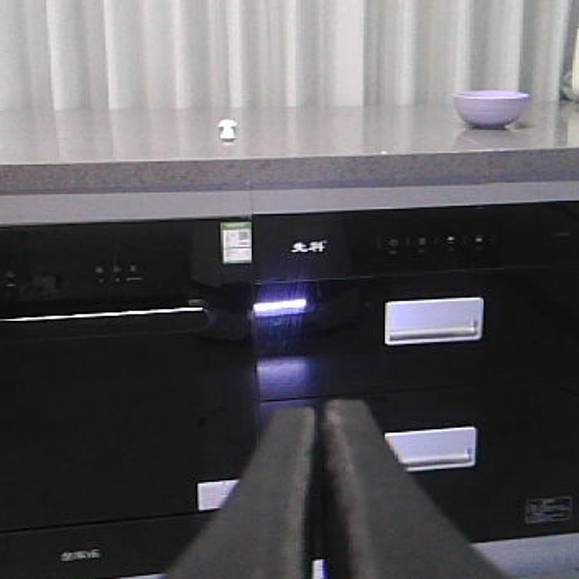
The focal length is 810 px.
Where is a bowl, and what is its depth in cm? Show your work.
Pixel: (484, 107)
Edges: (456, 109), (523, 109)
Size in the image = 523 - 456 = 67 px
True size ~ 11.8 cm
Distance from the camera = focal length * true size / size in the image = 810 * 11.8 / 67 = 142.7 cm
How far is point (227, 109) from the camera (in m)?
1.77
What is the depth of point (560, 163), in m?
1.25
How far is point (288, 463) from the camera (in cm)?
9.6
